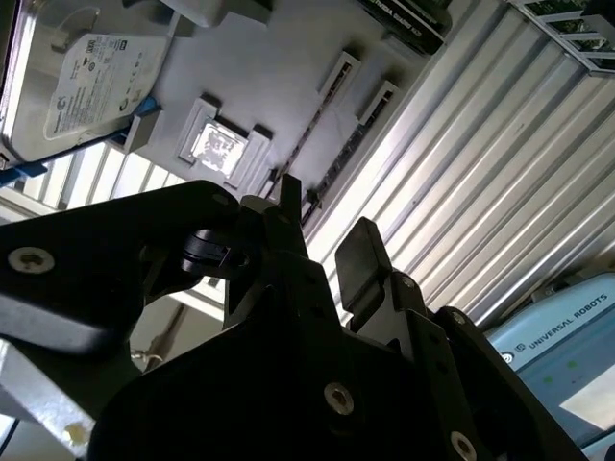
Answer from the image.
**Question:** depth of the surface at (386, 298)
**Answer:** Maybe 11.5 centimeters.

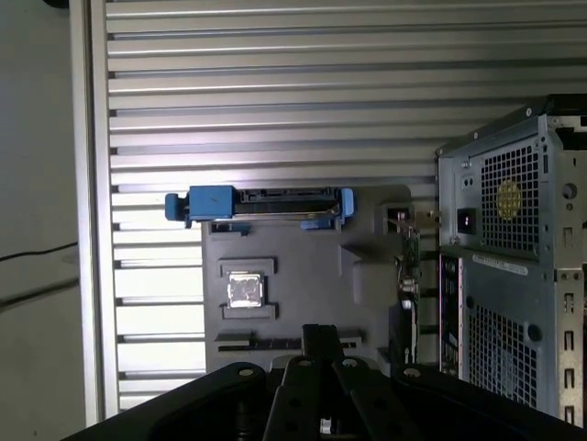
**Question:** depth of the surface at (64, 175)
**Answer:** Maybe 116.5 centimeters.

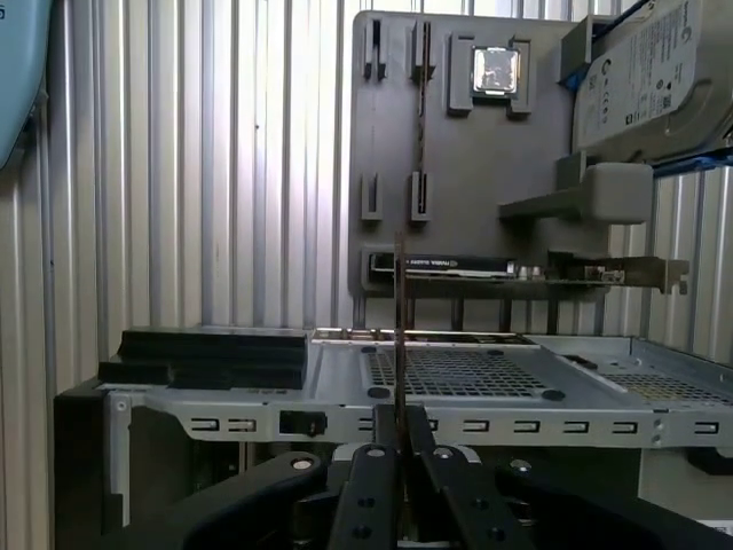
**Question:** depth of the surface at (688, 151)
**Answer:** Maybe 23.2 centimeters.

